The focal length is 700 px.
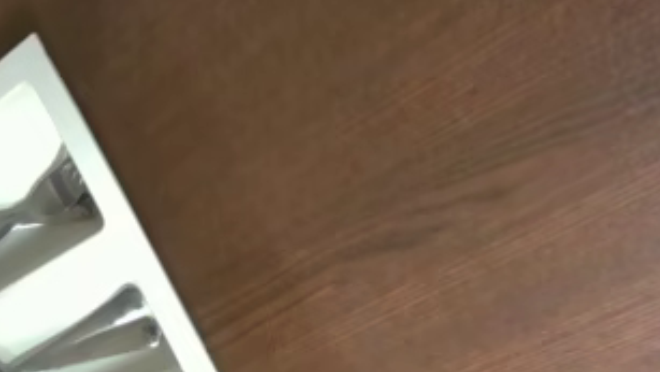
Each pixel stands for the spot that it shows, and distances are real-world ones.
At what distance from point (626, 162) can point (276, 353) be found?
0.207 metres

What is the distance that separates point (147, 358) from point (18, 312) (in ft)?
0.331

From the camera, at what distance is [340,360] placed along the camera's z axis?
1.320 feet

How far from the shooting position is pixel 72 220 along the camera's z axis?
419 mm

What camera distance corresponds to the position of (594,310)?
1.209 ft

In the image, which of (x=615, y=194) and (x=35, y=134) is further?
(x=35, y=134)

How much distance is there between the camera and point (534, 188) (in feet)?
1.205

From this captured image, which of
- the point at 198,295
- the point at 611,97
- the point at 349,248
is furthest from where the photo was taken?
the point at 198,295

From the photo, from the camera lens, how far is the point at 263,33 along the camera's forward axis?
38.8cm

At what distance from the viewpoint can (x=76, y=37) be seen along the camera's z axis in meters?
0.416

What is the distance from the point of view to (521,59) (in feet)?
1.184

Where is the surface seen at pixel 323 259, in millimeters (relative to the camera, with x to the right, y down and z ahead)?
(-5, 41, 397)

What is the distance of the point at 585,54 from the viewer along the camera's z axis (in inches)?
13.95

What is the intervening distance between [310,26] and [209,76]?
0.212 feet

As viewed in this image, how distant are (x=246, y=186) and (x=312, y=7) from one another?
10.6 centimetres

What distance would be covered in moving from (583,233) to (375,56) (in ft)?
0.436

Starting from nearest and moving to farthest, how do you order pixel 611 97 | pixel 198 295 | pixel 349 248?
1. pixel 611 97
2. pixel 349 248
3. pixel 198 295

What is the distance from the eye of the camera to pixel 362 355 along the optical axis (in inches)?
15.69

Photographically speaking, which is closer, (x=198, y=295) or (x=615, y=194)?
(x=615, y=194)

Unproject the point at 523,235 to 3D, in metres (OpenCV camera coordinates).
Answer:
(0.093, 0.025, 0.371)

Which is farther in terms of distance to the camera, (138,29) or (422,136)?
(138,29)

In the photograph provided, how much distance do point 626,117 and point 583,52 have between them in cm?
3.6

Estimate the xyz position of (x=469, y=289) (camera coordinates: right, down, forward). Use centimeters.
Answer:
(6.9, 5.3, 38.1)
